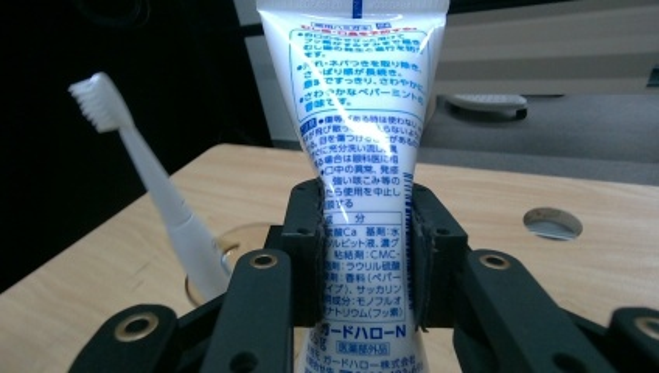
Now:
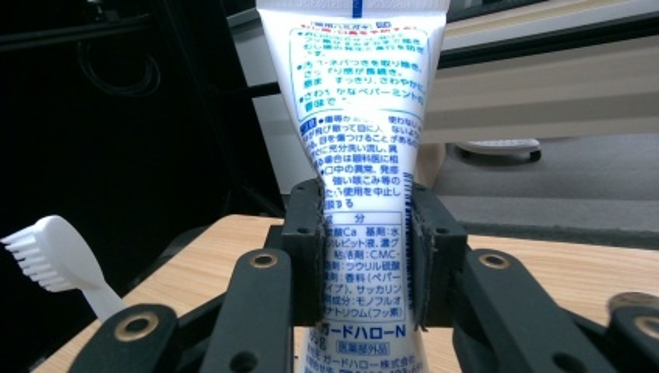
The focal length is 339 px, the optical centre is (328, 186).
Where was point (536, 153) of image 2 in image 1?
[523, 111]
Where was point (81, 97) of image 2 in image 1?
[69, 25]
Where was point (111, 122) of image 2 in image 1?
[101, 53]
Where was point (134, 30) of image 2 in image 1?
out of view
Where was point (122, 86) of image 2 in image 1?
[111, 16]
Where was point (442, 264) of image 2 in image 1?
on the gripper
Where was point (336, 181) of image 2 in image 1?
moved
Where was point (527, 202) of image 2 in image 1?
[506, 157]
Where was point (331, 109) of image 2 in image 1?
moved
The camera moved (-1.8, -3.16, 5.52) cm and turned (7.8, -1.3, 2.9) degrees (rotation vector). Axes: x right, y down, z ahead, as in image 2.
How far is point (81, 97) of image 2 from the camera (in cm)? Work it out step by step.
In image 1: (69, 25)
Lens distortion: small
Without the rotation = (69, 25) rotated by (-7.8, 1.3, -2.9) degrees = (87, 92)
Shift in x = 87 - 81 = 6 px, too small to triangulate
Estimated depth ≈ 106.5 cm
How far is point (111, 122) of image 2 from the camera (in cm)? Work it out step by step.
In image 1: (101, 53)
Lens distortion: small
Without the rotation = (101, 53) rotated by (-7.8, 1.3, -2.9) degrees = (116, 116)
Shift in y = 116 - 122 = -6 px, too small to triangulate
Estimated depth ≈ 114.0 cm
